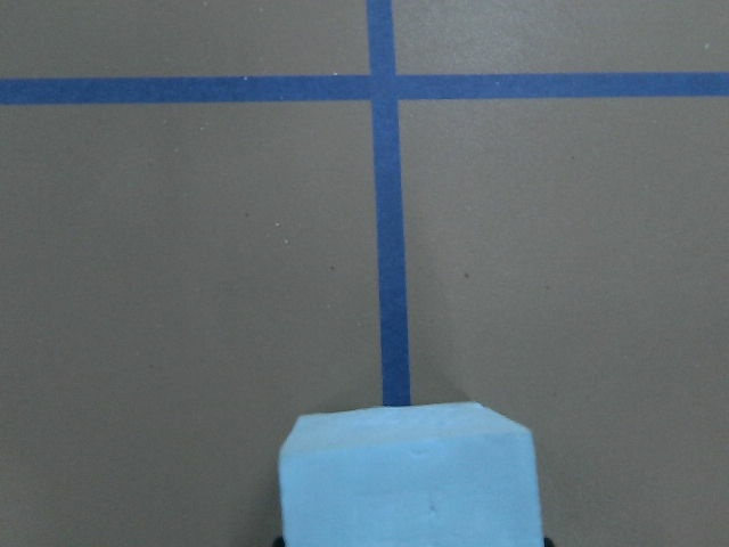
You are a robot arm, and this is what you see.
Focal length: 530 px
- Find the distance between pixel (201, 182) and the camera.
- It's roughly 7 inches from the lens.
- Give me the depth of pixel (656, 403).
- Maybe 7 inches.
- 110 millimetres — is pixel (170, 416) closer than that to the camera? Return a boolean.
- False
